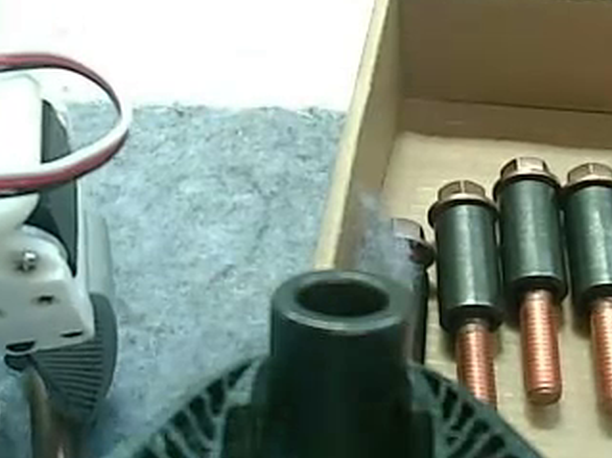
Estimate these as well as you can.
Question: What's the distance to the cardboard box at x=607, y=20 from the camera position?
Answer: About 25.7cm.

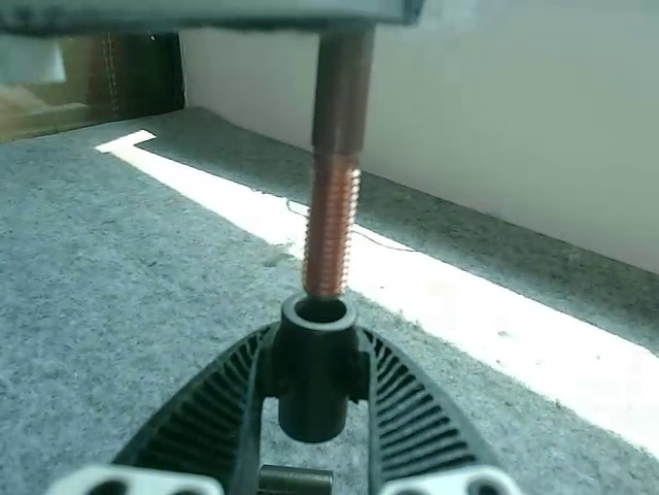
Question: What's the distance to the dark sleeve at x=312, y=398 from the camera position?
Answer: About 11.6cm.

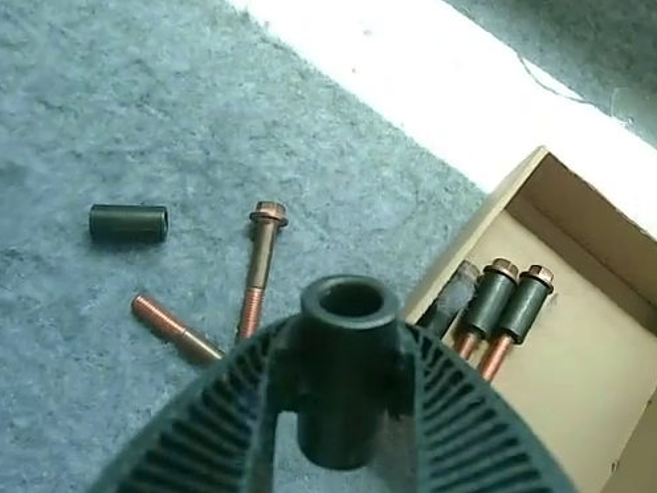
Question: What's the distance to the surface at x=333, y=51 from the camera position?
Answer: About 36.4cm.

